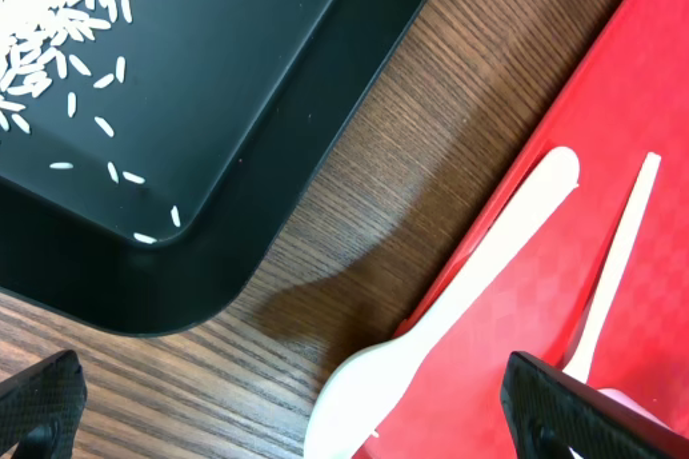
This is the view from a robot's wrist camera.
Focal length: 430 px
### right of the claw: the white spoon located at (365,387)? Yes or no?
yes

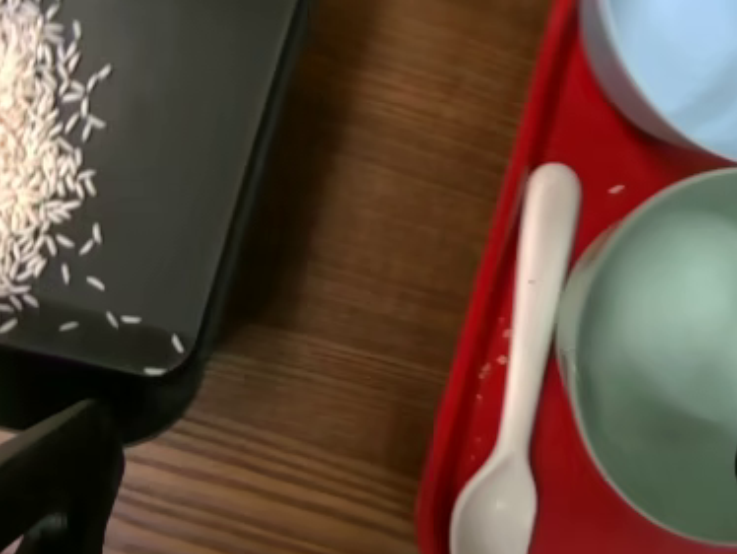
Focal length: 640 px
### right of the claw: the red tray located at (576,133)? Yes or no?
yes

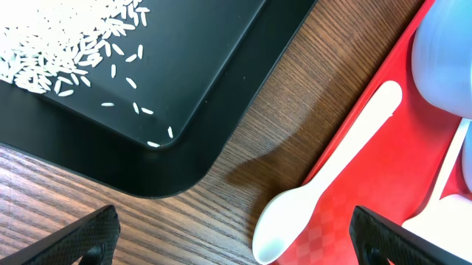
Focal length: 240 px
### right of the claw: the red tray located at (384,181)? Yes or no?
yes

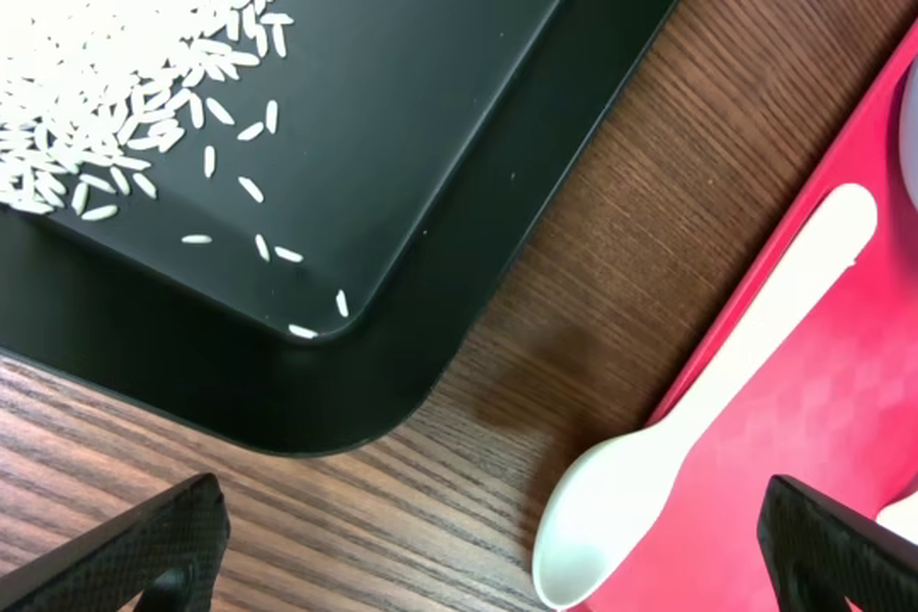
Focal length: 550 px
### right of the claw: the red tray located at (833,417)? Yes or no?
yes

